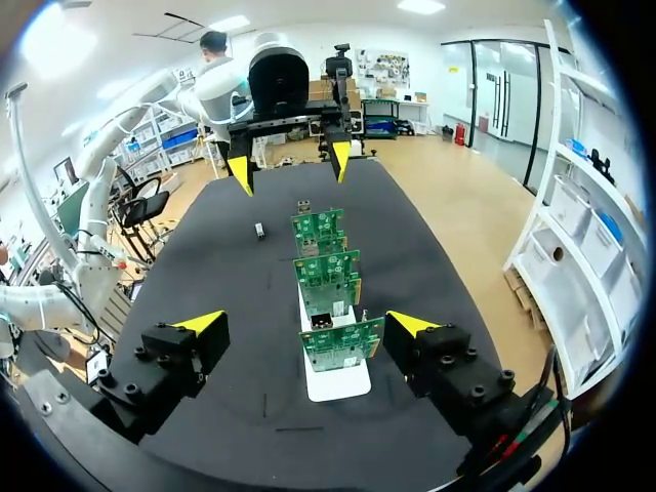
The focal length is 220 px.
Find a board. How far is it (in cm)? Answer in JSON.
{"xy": [318, 233], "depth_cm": 28.0}
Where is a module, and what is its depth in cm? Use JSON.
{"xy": [329, 277], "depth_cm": 22.8}
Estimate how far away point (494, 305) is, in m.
0.948
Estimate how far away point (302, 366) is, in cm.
25.5
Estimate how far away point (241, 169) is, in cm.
19.5
